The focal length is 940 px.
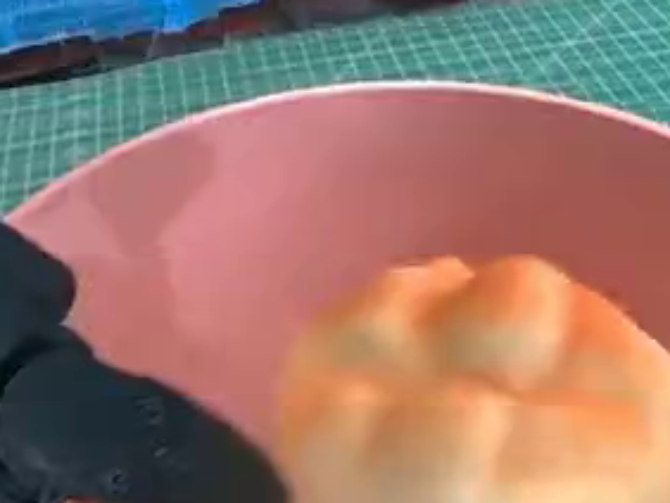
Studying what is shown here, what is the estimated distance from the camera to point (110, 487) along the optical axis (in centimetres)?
10.7

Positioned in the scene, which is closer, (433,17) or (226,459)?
(226,459)

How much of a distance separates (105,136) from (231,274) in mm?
186

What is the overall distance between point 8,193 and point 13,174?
14 mm

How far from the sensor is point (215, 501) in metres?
0.123

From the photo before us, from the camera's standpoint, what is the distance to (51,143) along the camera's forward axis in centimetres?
39.2

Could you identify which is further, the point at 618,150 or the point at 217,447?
the point at 618,150

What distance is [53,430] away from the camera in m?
0.094

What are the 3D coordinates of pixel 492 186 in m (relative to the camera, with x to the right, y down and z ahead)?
(0.038, -0.016, 0.230)

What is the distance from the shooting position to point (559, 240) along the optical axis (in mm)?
227

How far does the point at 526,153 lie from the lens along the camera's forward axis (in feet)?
0.734

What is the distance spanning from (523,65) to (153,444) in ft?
1.120

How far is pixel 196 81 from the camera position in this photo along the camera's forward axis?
1.396 feet

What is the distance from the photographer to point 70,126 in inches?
15.78

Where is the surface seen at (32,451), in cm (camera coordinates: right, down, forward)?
(-3.0, 2.0, 9.2)

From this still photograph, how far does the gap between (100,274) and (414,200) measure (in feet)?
0.261

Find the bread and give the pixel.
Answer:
[497,451]
